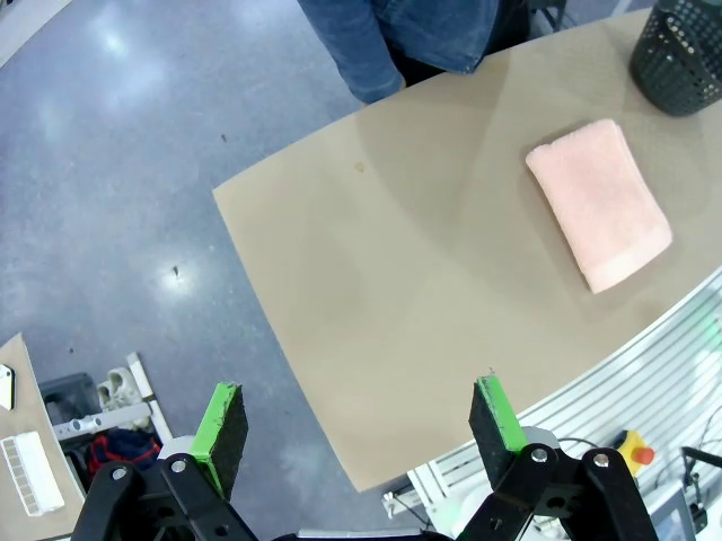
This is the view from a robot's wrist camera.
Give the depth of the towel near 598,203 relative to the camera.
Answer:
59.4 cm, roughly.
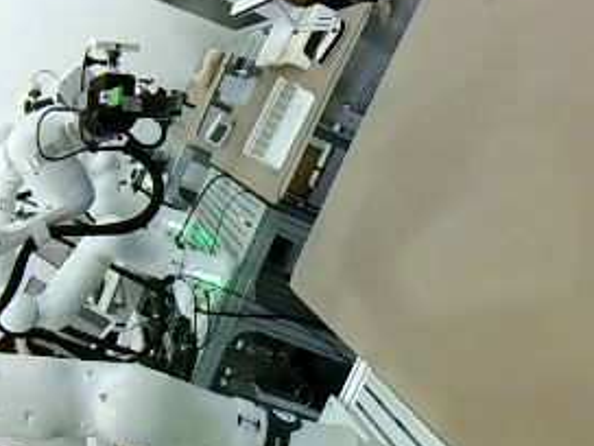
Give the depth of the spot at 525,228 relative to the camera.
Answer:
73.4 cm, roughly.
